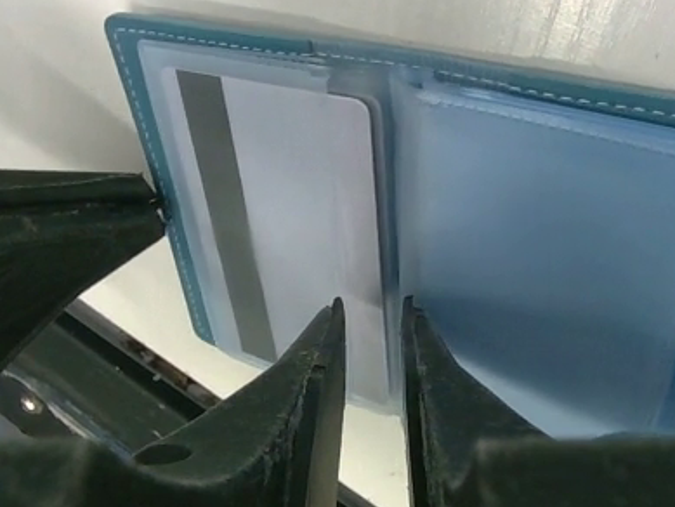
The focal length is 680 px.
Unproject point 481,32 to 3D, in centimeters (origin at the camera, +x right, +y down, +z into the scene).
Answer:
(2.6, -3.9, 11.8)

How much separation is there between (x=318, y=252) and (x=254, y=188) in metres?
0.021

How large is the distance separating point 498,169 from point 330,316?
0.046 m

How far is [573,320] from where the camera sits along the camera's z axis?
0.424 feet

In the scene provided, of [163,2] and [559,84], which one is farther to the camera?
[163,2]

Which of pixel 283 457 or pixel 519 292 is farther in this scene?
pixel 519 292

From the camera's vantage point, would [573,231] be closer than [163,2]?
Yes

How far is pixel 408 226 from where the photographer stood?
143mm

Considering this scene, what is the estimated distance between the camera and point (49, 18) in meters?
0.191

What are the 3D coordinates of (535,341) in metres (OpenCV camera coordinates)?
(0.041, 0.018, 0.138)

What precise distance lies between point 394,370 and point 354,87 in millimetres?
75

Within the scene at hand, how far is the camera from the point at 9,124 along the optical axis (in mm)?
234

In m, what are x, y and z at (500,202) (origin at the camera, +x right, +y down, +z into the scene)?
(0.031, -0.010, 0.125)

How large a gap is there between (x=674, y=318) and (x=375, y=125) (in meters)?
0.066

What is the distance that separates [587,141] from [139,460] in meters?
0.082

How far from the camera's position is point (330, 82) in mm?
135

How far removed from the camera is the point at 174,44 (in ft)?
0.512

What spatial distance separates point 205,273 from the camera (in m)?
0.197

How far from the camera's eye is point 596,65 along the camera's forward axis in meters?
0.109

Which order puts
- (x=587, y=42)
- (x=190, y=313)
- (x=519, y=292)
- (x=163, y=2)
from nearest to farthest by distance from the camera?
(x=587, y=42), (x=519, y=292), (x=163, y=2), (x=190, y=313)

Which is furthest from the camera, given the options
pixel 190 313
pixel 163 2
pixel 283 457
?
pixel 190 313

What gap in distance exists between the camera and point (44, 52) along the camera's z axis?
201mm

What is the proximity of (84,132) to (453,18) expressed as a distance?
133 millimetres
